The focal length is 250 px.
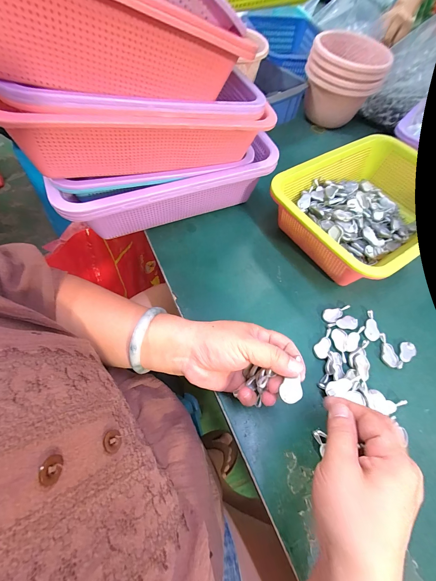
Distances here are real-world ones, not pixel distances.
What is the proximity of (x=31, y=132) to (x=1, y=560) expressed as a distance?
0.931ft

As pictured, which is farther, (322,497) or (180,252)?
(180,252)

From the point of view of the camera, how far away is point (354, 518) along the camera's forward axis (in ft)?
0.488

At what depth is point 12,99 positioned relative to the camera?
20.5 cm

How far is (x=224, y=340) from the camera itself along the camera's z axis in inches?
8.83

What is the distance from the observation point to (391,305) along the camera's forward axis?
348 millimetres

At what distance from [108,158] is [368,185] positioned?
388mm

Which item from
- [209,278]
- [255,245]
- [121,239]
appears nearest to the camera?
[209,278]

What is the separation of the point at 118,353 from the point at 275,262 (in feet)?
0.811

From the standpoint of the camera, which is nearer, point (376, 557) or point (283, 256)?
point (376, 557)

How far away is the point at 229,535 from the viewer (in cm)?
33.9

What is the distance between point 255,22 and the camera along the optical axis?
0.636 m

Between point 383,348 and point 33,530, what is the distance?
13.82 inches

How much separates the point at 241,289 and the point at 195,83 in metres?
0.240

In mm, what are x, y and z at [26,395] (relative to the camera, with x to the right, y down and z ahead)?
(-101, 56, 133)

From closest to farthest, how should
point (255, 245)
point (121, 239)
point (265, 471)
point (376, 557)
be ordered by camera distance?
1. point (376, 557)
2. point (265, 471)
3. point (255, 245)
4. point (121, 239)

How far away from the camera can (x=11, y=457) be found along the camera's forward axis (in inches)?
4.54

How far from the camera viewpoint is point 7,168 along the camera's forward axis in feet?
4.807

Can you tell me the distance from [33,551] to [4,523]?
0.019m

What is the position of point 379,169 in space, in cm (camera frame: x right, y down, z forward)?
(28.8, -21.6, 44.7)

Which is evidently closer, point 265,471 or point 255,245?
point 265,471

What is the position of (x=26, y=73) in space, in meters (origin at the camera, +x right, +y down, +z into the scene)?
(-0.150, -0.170, 0.197)

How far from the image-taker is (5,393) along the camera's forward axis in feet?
0.418
